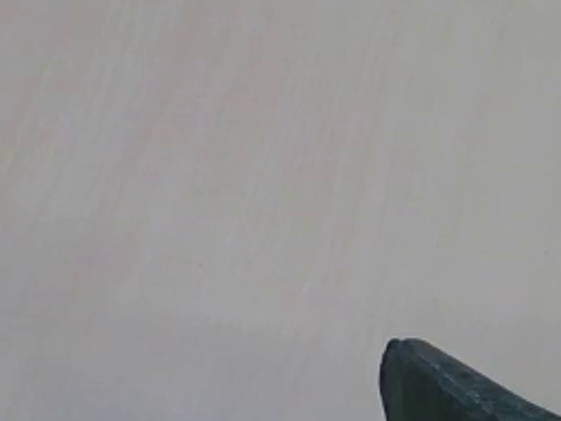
the surface at (x=398, y=371) vs the surface at (x=5, y=210), which is further away
a: the surface at (x=398, y=371)
b: the surface at (x=5, y=210)
Answer:
b: the surface at (x=5, y=210)
Work out how far the surface at (x=22, y=304) is from the camera's viewpoint.
a: 21.6 cm
b: 47.4 cm
Answer:
a: 21.6 cm
Quick sanity check: the surface at (x=378, y=123) more than 20 cm out from the camera?
a: Yes
b: No
Answer:
a: Yes
How far into the scene is the surface at (x=186, y=238), counting from the camera?
a: 22.5 cm
b: 13.8 cm
Answer:
a: 22.5 cm
Camera-to-surface at (x=470, y=35) range?
a: 25.9 cm
b: 12.2 cm
Answer:
a: 25.9 cm
What is the depth value of the surface at (x=267, y=83)?
a: 16.1 cm
b: 25.2 cm
Answer:
b: 25.2 cm
